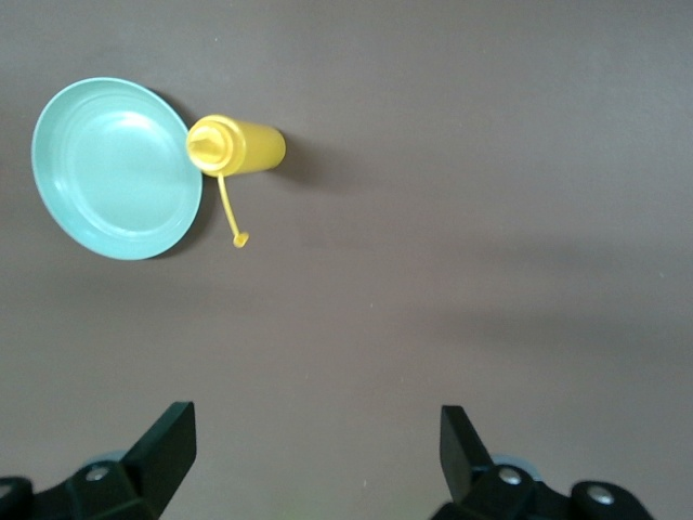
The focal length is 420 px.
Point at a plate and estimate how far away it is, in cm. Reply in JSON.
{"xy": [114, 167], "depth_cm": 48.2}
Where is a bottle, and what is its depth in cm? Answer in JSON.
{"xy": [236, 146], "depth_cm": 32.9}
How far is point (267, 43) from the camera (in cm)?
43.3
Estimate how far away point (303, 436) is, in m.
0.555
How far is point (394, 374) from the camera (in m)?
0.515
